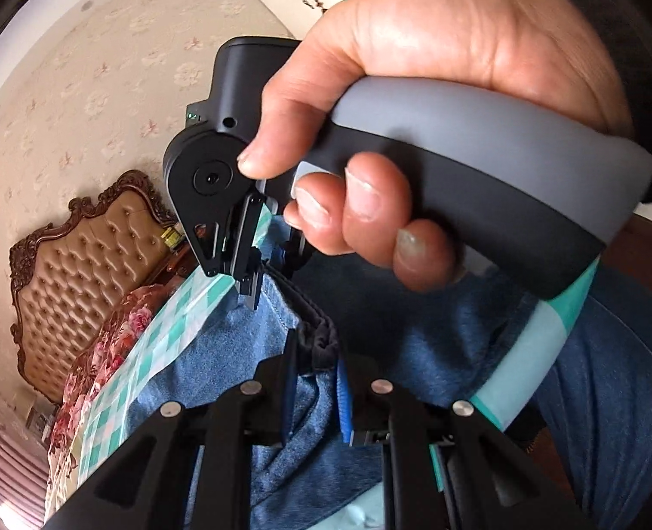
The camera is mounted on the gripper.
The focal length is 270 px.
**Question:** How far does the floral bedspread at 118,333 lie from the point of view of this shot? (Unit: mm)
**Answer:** 857mm

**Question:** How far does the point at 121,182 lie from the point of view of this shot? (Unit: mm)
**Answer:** 1117mm

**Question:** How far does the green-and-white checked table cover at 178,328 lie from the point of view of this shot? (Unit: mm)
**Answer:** 389mm

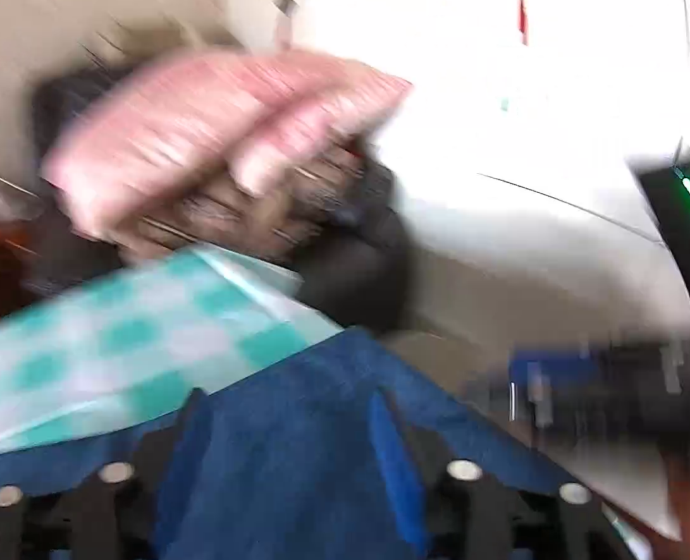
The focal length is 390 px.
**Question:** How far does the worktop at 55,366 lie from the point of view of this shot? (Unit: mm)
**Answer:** 302mm

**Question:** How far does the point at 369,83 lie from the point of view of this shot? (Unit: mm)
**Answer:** 856mm

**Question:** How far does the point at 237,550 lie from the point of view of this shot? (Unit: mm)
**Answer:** 156mm

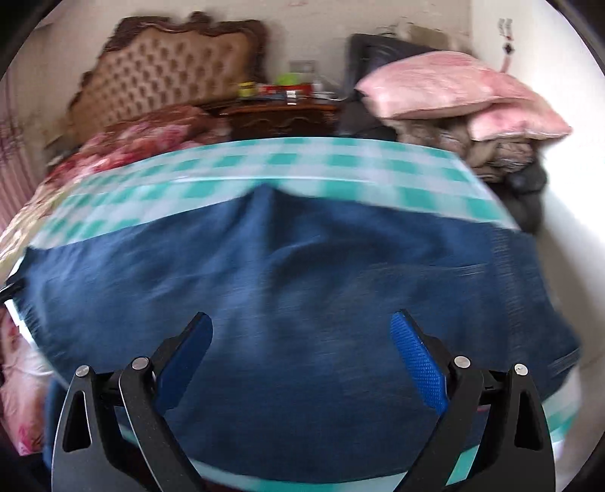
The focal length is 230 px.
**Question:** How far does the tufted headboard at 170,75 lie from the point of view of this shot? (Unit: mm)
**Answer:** 1052mm

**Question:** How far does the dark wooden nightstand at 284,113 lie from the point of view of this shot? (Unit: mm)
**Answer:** 968mm

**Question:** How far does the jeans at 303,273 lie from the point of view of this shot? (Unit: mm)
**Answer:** 197mm

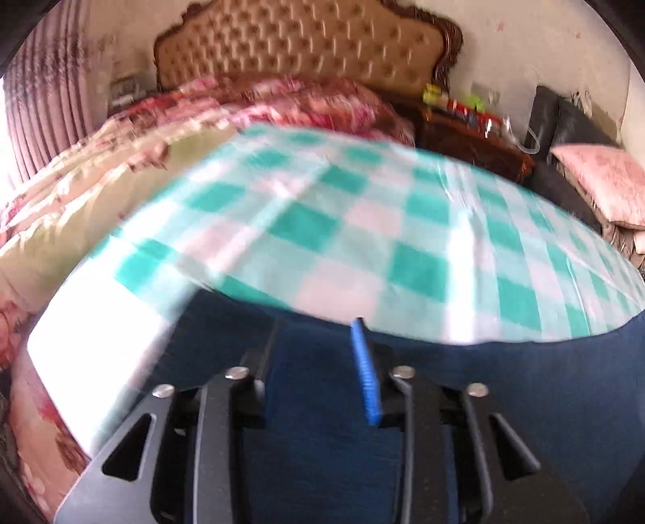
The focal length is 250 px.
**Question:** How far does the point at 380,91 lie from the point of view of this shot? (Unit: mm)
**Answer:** 1058mm

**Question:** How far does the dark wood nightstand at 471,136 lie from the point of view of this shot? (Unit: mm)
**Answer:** 781mm

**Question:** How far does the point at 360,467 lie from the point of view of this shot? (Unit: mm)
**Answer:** 100mm

